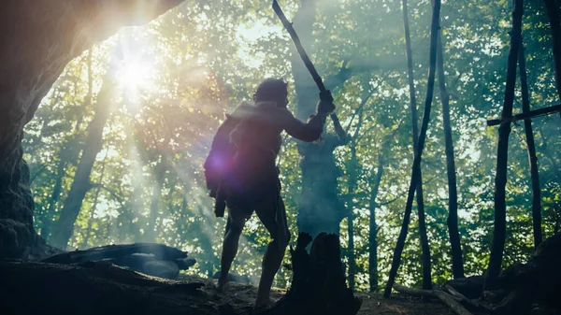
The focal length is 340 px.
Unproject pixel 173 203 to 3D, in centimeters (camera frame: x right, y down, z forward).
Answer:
(-974, 417, 3116)

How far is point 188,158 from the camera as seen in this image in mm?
22438

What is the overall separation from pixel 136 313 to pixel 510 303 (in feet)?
11.0

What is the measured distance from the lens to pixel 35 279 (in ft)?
7.94

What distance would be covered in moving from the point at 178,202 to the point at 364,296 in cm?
2730

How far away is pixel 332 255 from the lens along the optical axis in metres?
2.55

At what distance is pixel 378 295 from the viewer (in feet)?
17.1

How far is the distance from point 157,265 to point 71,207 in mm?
13407

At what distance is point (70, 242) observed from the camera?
1519 inches

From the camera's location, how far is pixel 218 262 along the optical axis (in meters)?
29.0

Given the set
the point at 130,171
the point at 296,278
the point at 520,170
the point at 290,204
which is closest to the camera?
the point at 296,278

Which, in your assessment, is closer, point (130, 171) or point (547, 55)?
point (547, 55)

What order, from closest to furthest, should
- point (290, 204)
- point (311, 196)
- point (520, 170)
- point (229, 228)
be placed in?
point (229, 228), point (311, 196), point (520, 170), point (290, 204)

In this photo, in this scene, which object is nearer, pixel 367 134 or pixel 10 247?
pixel 10 247

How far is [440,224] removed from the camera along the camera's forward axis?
21.8 meters

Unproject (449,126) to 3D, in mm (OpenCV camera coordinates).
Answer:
(3256, -595, 6605)

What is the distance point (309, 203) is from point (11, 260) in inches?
421

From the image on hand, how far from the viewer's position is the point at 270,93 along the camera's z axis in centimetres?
405

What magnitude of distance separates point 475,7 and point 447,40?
1.92m

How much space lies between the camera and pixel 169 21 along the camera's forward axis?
20.7 metres

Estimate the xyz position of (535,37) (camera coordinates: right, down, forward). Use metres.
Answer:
(7.30, -3.43, 9.80)

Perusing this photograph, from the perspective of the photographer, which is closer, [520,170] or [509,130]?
[509,130]

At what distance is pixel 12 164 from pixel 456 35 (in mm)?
19288
